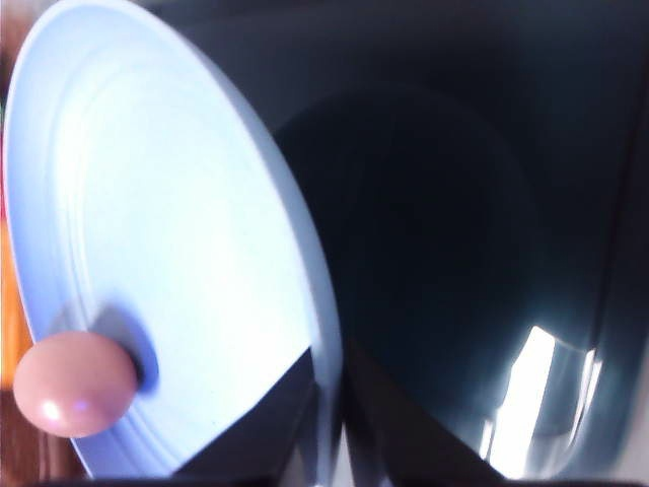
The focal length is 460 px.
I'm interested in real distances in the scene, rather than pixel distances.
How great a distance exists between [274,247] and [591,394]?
0.330 ft

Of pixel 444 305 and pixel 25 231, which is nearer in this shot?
pixel 444 305

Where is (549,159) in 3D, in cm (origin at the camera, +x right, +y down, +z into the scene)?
(6.2, -2.4, 13.3)

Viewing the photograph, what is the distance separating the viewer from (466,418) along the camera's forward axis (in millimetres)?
158

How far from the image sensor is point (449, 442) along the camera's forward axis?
74mm

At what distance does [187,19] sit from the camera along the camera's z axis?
0.727 ft

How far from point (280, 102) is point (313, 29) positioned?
3.2 centimetres

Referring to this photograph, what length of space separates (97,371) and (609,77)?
0.658 ft

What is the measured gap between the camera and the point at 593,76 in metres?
0.12

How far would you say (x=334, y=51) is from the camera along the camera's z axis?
0.17 m

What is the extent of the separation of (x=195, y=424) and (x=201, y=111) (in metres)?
0.12

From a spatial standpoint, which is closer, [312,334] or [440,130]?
[312,334]

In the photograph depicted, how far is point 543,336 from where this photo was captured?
0.457ft

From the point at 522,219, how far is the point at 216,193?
0.10m

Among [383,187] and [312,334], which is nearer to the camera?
[312,334]

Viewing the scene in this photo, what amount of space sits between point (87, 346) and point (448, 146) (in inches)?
6.35

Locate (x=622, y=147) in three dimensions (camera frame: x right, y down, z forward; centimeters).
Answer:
(7.6, -2.5, 12.2)

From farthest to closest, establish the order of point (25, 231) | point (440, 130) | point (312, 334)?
1. point (25, 231)
2. point (440, 130)
3. point (312, 334)

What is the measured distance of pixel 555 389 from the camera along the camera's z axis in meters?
0.14

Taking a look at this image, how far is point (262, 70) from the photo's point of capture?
196 millimetres

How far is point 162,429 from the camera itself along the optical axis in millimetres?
192

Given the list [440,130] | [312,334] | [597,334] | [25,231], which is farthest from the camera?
[25,231]

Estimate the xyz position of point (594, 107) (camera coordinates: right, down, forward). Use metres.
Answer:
(0.071, -0.037, 0.125)
